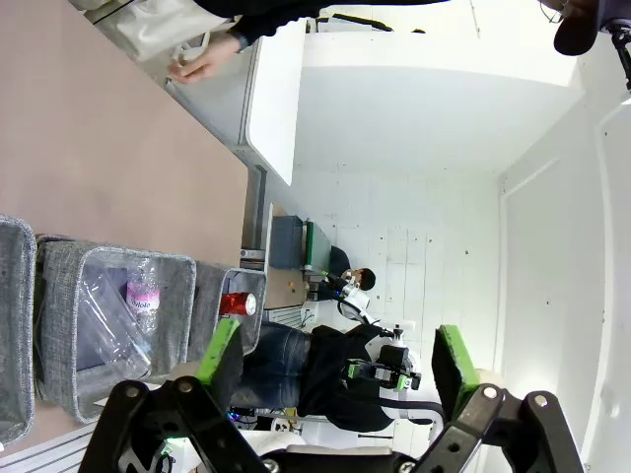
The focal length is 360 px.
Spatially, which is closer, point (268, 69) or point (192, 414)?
point (192, 414)

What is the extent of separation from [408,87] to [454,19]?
0.573m

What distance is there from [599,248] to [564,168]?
0.698 meters

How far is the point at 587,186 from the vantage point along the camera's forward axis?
177.8 cm

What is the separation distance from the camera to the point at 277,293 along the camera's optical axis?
7.083 ft

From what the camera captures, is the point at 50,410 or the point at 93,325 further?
the point at 93,325

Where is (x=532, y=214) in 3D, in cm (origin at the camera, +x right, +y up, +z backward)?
(175.4, 22.2, -251.5)

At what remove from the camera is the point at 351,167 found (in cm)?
341.5

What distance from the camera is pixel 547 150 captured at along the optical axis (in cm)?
226.5

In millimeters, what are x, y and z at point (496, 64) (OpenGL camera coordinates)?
(1109, 1087, -1808)

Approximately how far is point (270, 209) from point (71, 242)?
1.663 metres

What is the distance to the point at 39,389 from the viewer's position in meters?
0.337

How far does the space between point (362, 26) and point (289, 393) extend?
2190 millimetres

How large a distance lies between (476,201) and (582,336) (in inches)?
68.98

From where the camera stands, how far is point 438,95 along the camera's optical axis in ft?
7.075

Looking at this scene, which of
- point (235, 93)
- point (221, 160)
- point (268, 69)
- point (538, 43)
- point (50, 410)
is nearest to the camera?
point (50, 410)

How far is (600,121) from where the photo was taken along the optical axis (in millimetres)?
1576

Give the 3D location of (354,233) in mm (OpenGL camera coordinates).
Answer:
(365, 82, -3336)

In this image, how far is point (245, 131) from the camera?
1.085m

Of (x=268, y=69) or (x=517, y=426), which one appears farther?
(x=268, y=69)

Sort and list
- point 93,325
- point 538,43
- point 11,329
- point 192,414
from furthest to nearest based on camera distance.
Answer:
1. point 538,43
2. point 93,325
3. point 11,329
4. point 192,414

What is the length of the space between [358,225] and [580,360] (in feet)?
7.357

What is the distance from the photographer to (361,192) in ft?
11.099
